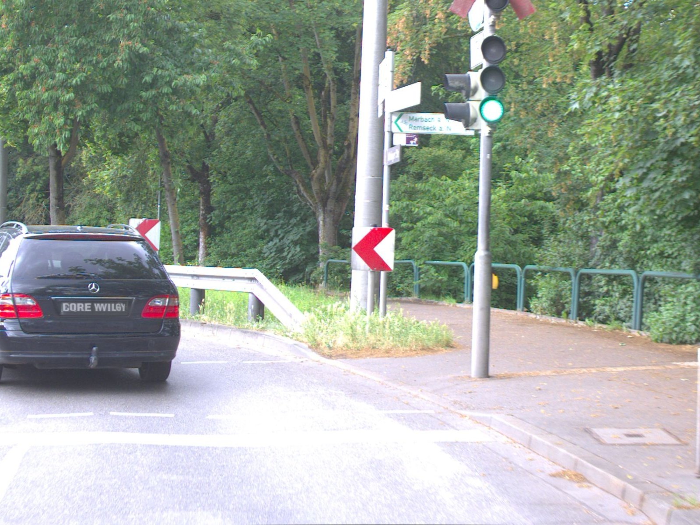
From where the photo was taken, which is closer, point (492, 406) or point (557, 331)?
point (492, 406)

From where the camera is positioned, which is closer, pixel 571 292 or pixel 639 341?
pixel 639 341

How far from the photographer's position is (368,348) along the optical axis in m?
16.3

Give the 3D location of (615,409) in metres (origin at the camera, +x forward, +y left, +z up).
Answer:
(11.87, -2.10, -1.16)

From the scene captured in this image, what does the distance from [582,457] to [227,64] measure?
20.3 meters

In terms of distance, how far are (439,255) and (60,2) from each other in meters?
9.63

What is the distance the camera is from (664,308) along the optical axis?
21558 millimetres

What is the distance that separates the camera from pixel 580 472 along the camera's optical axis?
9288mm

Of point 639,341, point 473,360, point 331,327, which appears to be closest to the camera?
point 473,360

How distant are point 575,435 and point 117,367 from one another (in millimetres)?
4222

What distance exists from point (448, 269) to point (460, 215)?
1778 millimetres

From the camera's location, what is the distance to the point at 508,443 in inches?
420

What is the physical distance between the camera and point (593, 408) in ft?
39.2

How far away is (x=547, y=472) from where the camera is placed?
953cm

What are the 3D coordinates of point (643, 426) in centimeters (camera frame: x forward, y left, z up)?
(1082, -212, -118)

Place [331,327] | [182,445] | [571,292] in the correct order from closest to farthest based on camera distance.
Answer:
[182,445] < [331,327] < [571,292]

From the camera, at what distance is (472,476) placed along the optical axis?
930 cm

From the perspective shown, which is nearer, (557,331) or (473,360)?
(473,360)

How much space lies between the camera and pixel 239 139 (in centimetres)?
4760

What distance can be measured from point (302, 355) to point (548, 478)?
7.53 meters

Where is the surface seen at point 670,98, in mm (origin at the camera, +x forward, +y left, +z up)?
(17896, -3830, 1946)

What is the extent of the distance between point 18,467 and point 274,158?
1346 inches

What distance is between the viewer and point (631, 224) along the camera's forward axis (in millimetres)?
22797
